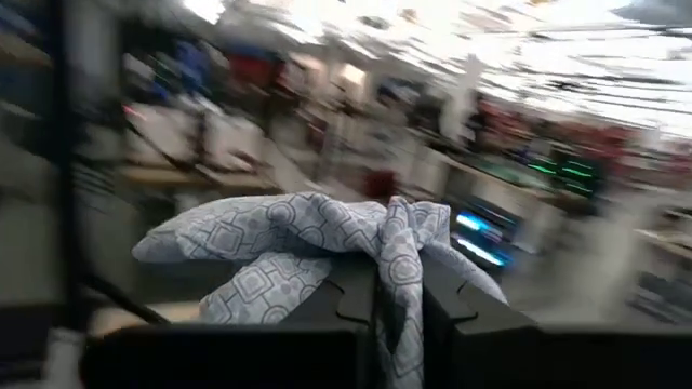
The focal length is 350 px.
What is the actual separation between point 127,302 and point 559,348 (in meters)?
0.834

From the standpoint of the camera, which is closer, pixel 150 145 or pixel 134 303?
pixel 134 303

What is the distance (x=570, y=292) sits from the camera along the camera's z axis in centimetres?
331.1

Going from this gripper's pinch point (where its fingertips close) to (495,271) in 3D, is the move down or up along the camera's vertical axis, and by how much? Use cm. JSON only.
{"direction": "down", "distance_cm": 73.0}

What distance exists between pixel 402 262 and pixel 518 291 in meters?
3.625

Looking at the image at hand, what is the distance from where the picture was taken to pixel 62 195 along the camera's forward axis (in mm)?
561

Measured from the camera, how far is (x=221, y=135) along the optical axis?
2.276m

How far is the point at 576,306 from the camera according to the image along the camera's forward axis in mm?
3085

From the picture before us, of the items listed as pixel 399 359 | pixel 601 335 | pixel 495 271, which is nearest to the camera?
pixel 601 335

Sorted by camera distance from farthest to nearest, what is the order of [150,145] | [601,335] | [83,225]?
[150,145], [83,225], [601,335]

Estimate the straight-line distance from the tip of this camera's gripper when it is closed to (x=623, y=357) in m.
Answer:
0.078

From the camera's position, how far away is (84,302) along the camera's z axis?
0.649 meters

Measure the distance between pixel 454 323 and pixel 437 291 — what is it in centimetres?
1.1

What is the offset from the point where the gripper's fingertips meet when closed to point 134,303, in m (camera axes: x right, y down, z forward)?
(-0.441, 0.205, 0.597)

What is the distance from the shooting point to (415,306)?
0.070 metres

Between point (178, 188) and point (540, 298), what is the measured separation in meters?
3.097

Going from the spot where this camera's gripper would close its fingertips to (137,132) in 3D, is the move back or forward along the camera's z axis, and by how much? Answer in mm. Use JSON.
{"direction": "forward", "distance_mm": 1954}

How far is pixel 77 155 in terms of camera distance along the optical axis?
1.818 ft

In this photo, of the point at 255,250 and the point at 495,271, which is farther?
the point at 495,271

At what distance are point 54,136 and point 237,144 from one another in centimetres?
178.2

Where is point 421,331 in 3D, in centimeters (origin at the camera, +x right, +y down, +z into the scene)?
(1.5, 2.8, 7.0)

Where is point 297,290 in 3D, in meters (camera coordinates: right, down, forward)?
(-0.012, 0.024, 0.088)

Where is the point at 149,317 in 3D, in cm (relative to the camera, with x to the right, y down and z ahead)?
(-40.3, 25.4, 71.3)

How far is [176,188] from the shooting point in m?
1.828

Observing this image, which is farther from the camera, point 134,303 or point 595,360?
point 134,303

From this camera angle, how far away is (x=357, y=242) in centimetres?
9.0
